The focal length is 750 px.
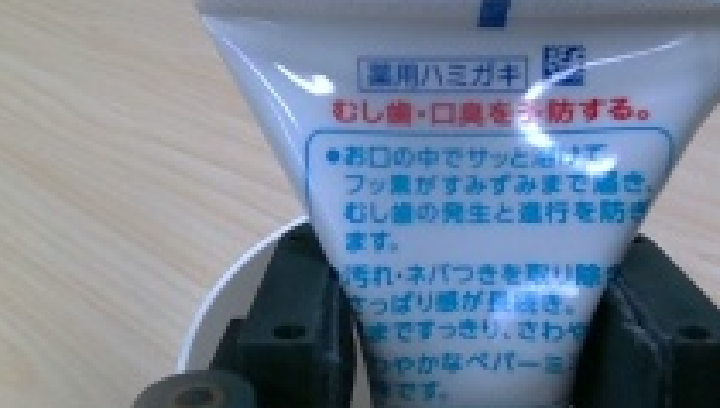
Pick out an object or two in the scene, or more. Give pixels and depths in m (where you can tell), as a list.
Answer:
- tube (474, 183): 0.082 m
- cup (234, 293)

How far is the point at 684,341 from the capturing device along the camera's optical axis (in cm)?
7.1

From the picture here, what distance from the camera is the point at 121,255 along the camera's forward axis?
278mm

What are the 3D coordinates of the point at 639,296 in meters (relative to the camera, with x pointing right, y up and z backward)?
(0.031, -0.010, -0.081)

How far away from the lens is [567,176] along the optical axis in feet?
0.27

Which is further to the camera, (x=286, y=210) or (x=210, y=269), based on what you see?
(x=286, y=210)

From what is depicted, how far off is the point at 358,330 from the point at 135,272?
0.659 feet

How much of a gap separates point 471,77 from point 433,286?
0.02 meters

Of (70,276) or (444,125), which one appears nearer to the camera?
(444,125)

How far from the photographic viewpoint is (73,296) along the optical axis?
0.26 m

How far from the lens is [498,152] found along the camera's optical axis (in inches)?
3.18

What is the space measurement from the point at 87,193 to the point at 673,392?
0.907ft

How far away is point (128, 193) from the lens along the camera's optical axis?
30.6 cm

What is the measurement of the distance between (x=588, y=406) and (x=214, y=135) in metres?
0.27

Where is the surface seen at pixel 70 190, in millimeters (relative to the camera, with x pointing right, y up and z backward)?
(-119, 5, -312)

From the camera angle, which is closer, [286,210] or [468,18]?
[468,18]

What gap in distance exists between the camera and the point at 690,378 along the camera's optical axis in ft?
0.23

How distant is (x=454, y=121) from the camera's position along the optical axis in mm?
81
